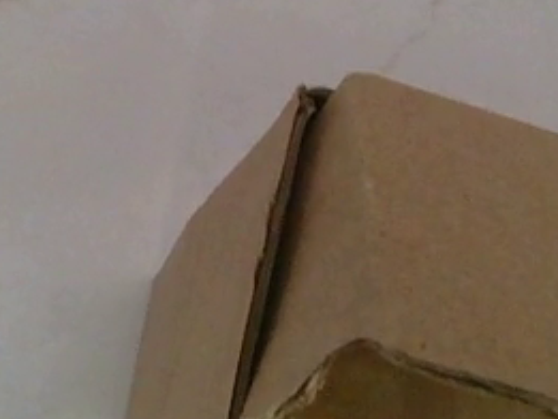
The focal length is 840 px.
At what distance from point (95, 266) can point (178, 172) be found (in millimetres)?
39

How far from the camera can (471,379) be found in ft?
0.222

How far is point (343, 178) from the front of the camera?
0.085 m

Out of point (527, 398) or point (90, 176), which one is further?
point (90, 176)

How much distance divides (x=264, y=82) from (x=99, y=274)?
0.083m

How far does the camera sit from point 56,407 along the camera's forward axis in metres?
0.239

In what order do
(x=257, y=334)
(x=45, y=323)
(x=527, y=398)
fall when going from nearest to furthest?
1. (x=527, y=398)
2. (x=257, y=334)
3. (x=45, y=323)

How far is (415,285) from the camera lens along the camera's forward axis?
0.235ft

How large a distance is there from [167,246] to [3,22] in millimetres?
88

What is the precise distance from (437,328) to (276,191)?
0.030m

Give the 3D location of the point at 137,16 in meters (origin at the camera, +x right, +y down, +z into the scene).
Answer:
(-0.046, -0.063, 0.271)

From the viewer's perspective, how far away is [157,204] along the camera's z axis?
0.259 meters

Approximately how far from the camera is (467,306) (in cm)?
7.2

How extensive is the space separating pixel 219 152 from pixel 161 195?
2.3 cm

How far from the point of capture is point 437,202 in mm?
81

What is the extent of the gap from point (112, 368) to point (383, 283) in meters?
0.187

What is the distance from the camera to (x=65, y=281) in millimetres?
247

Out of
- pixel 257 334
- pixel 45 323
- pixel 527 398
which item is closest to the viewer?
pixel 527 398

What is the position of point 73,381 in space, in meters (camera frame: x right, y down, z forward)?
(-0.059, 0.049, 0.241)

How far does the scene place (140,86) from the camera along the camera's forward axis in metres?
0.266

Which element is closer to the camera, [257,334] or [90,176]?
[257,334]

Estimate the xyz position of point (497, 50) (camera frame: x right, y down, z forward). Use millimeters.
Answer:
(78, -57, 301)

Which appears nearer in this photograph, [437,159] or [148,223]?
[437,159]
